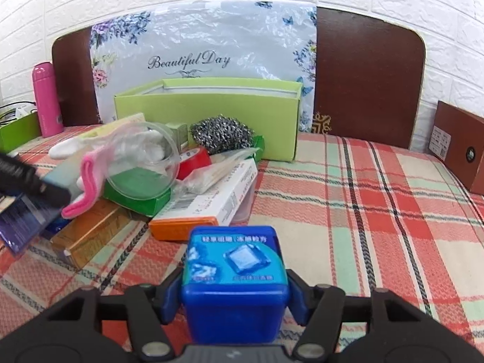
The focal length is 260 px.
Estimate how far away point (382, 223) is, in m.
0.242
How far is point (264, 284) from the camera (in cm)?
10.6
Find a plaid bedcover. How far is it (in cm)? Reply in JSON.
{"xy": [374, 210], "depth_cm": 26.2}
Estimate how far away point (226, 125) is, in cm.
29.0
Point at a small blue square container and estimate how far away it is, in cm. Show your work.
Location: (235, 281)
Endpoints: (181, 285), (287, 284)
Apparent size = √((287 − 181)² + (285 − 284)²) = 106 px
Real size ≈ 4.5 cm
Distance from the camera = focal length × real size / apparent size = 260 × 4.5 / 106 = 11.0 cm
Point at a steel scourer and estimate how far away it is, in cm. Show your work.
Location: (221, 132)
Endpoints: (194, 139), (250, 128)
Apparent size = √((250 − 194)² + (139 − 128)²) = 57 px
Real size ≈ 6.7 cm
Distance from the camera = focal length × real size / apparent size = 260 × 6.7 / 57 = 30.6 cm
